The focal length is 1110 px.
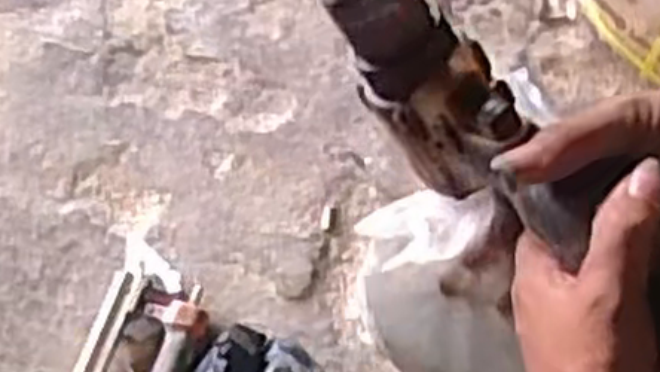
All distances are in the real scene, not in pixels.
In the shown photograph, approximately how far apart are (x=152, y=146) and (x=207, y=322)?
12.55 inches

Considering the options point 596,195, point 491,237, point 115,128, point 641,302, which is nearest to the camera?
point 641,302

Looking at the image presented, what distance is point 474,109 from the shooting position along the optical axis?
1.613 feet

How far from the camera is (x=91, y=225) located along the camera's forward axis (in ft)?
5.455

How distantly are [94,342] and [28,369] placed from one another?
0.099 metres

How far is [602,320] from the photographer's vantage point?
42.3 centimetres

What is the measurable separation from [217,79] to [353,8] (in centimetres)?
130.3

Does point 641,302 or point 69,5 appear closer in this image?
point 641,302

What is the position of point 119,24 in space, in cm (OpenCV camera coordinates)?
(-33.8, -25.9, 181.6)

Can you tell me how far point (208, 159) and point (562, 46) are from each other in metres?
0.594

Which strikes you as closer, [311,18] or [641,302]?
[641,302]

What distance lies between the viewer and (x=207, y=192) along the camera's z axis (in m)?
1.687

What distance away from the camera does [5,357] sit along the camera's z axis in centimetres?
157.1

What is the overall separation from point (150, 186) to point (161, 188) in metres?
0.016

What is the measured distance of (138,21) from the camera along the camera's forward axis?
1.819 metres

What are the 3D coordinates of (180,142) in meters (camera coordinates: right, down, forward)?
(-0.231, -0.067, 1.733)

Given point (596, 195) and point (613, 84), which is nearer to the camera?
point (596, 195)

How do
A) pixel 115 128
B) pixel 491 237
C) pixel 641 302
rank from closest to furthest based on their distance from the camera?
pixel 641 302 < pixel 491 237 < pixel 115 128

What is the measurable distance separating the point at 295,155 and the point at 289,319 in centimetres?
27.0

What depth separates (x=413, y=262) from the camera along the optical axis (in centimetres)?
52.4

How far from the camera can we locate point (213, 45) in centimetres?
178.7

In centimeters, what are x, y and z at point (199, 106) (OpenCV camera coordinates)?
(-20.3, -12.4, 175.3)

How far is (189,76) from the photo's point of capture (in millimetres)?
1771
